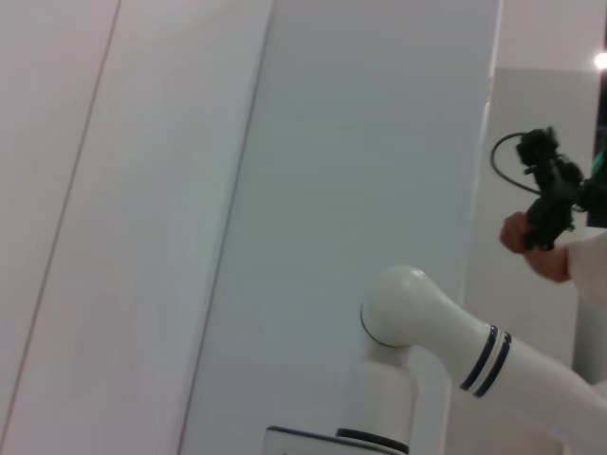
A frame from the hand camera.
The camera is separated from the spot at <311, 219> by 91.3 cm.
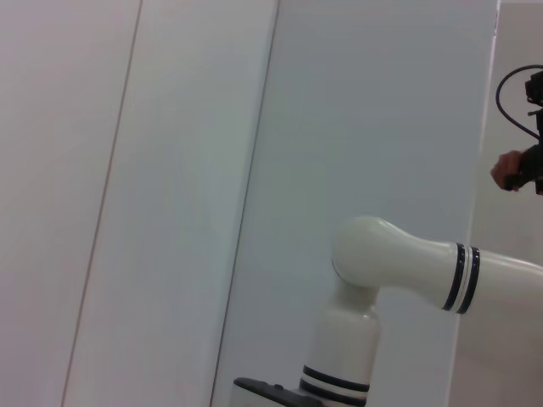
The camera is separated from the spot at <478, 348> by 166.3 cm.
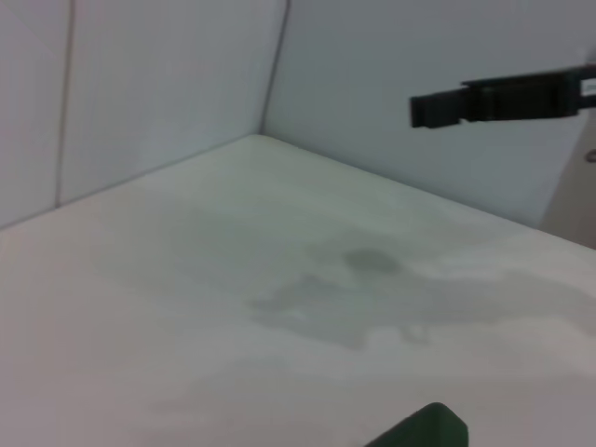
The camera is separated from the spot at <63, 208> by 58.3 cm.
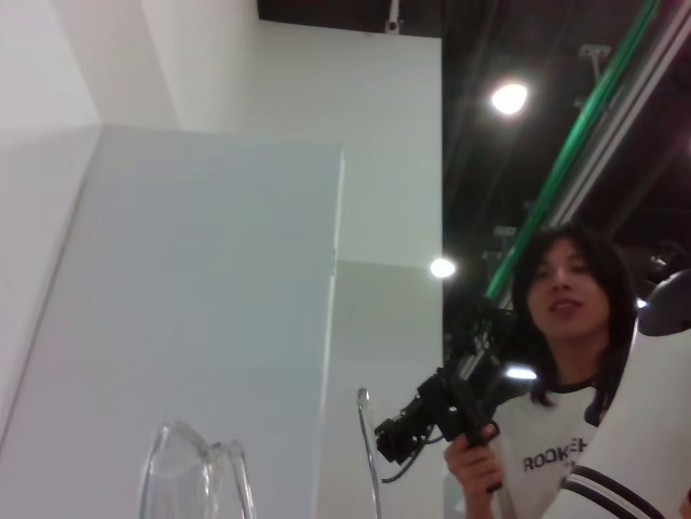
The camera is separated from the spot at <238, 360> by 85.9 cm.
